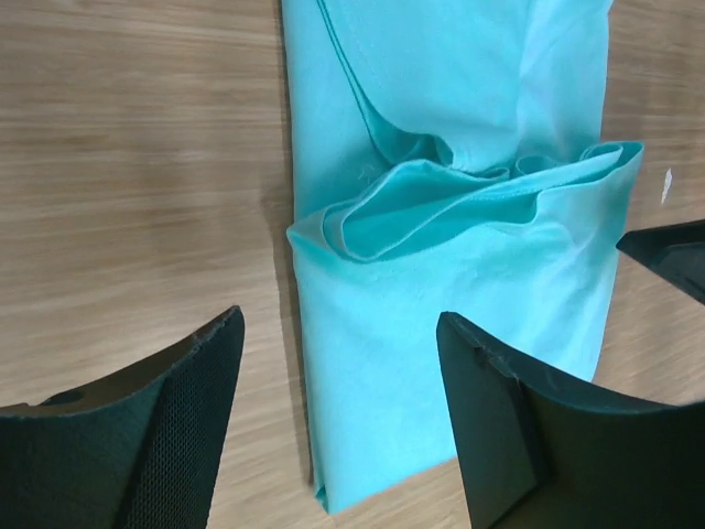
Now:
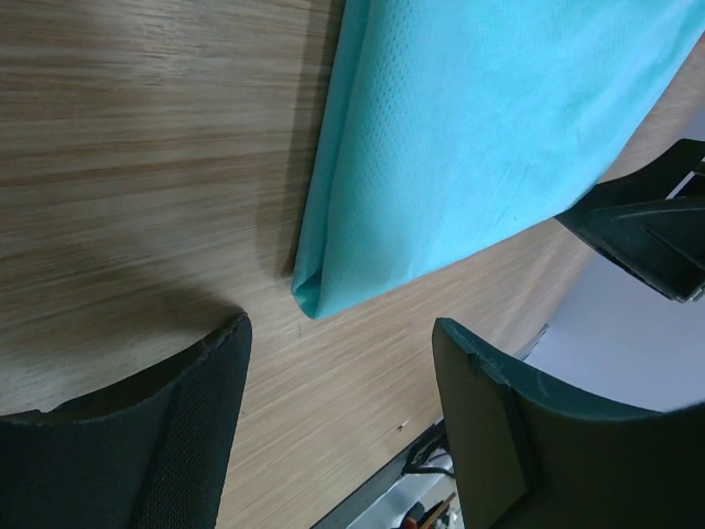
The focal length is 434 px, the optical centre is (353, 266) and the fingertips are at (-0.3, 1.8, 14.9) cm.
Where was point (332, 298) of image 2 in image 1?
[336, 490]
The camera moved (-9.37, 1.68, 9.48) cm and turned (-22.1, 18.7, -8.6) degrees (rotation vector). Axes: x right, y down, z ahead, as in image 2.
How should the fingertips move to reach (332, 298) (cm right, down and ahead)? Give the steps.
Same point in image 1: (336, 490)
Lens distortion: small
With the camera's turn undone = (336, 490) rotated by (22.1, -18.7, 8.6) degrees = (175, 298)
Parallax in x = 175 - 332 = -157 px
Pixels from centre = 175 - 353 = -178 px
Depth = (focal length × move right - pixels from centre × move ahead) / parallax = (434 × (-9.37) - (-178) × 9.48) / (-157) = (-4066.58 - (-1687.44)) / (-157) = -2379.14 / (-157) = 15.2 cm
Right of the camera = (x - centre x) × depth / focal length = (332 - 353) × 15.2 / 434 = -0.7 cm
Down from the camera = (y - centre y) × depth / focal length = (298 - 266) × 15.2 / 434 = 1.1 cm
Offset = (right, down, depth) - fingertips = (-0.7, 1.1, 15.2) - (-0.3, 1.8, 14.9) = (-0.4, -0.7, 0.3) cm
Between the fingers? maybe
